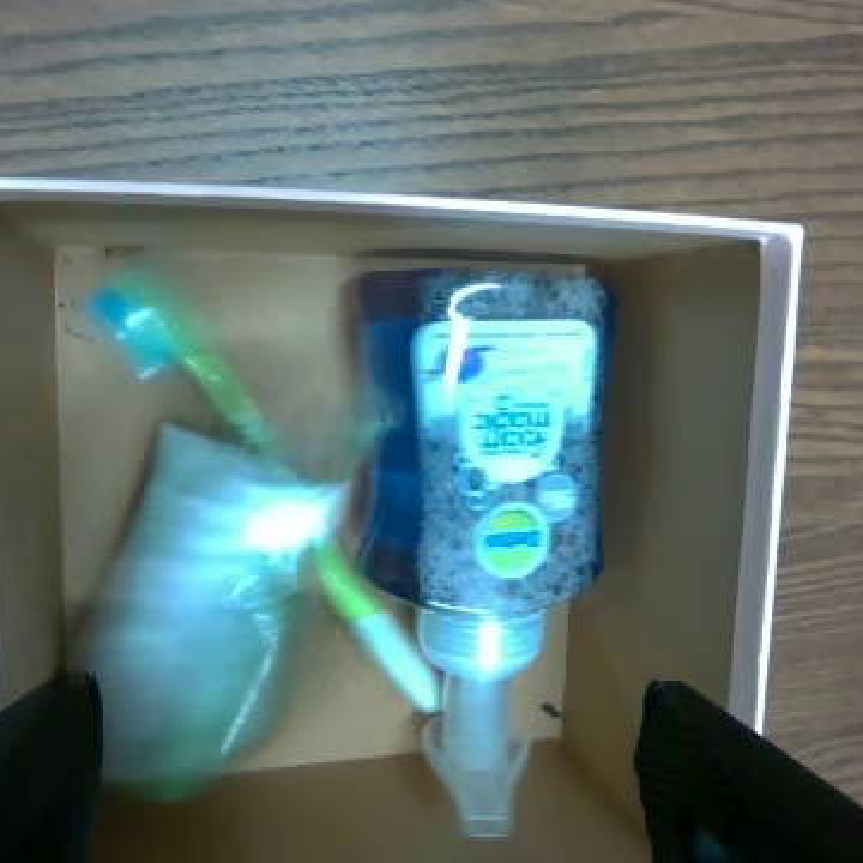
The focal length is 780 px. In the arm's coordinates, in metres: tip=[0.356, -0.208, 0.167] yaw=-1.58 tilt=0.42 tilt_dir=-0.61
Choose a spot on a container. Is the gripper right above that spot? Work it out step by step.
Container: at (334, 794)
Spot straight below the gripper: (246, 478)
Gap right in the image ~ 0.027 m
Gap up in the image ~ -0.108 m
Image right, in the arm's axes = (cos(yaw), sin(yaw)) = (cos(-1.58), sin(-1.58)) = (-0.009, -1.000)
Image up, in the arm's axes = (-sin(yaw), cos(yaw)) = (1.000, -0.009)
Move = gap right * image right + gap up * image up = 0.027 * (-0.009, -1.000) + (-0.108) * (1.000, -0.009) = (-0.108, -0.026) m
Target = tip + move = (0.356, -0.208) + (-0.108, -0.026) = (0.248, -0.234) m
Length of the move = sqrt((-0.108)**2 + (-0.026)**2) = 0.111 m
Lined up (within 0.02 m)? 0.111 >= 0.02, so no
